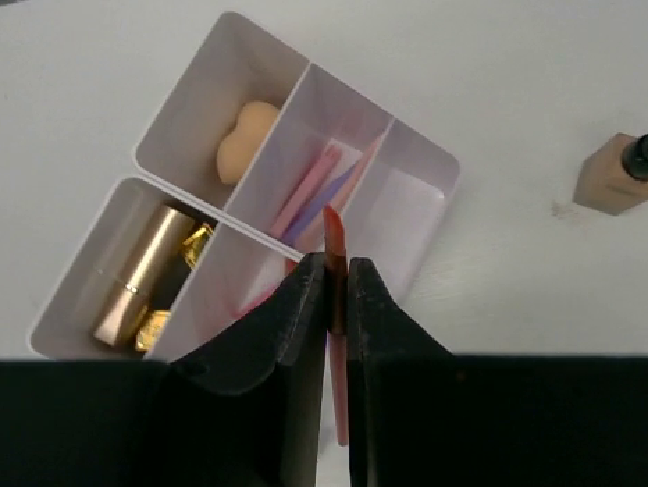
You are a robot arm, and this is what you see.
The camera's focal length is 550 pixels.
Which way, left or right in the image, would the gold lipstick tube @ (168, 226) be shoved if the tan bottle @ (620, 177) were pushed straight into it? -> left
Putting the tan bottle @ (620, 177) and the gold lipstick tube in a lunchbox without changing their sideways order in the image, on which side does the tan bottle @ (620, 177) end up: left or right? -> right
